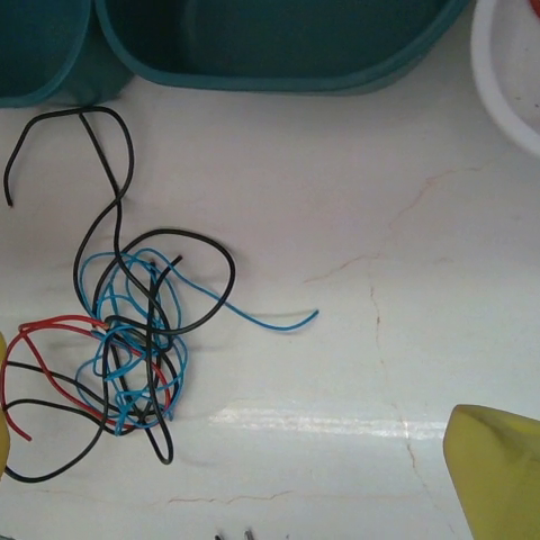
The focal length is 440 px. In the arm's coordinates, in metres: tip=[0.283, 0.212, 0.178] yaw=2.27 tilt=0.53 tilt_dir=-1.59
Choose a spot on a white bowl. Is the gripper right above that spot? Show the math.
White bowl: pixel (525, 106)
Going straight down, the gripper lands at: (347, 298)
Offset right in the picture ~ 0.075 m
Offset up in the picture ~ 0.094 m
Picture right, in the arm's axes = (cos(yaw), sin(yaw)) = (cos(2.27), sin(2.27)) = (-0.644, 0.765)
Picture up, in the arm's axes = (-sin(yaw), cos(yaw)) = (-0.765, -0.644)
Move = offset right * picture right + offset up * picture up = 0.075 * (-0.644, 0.765) + 0.094 * (-0.765, -0.644) = (-0.120, -0.003) m
New position = tip + move = (0.283, 0.212) + (-0.120, -0.003) = (0.163, 0.209) m
Distance to move = sqrt((-0.120)**2 + (-0.003)**2) = 0.120 m
Lined up (within 0.02 m)? 0.120 >= 0.02, so no
